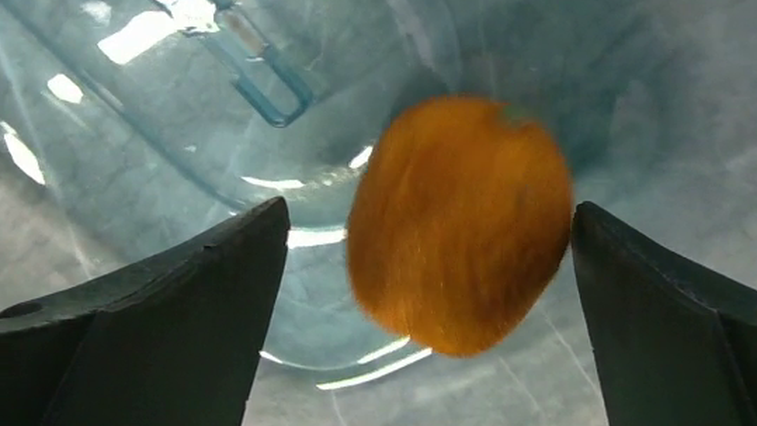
How far would my fingertips travel in a straight line to get to the yellow-orange fruit seen at (461, 213)? Report lengths in cm. Tell me briefly. Approximately 3.0 cm.
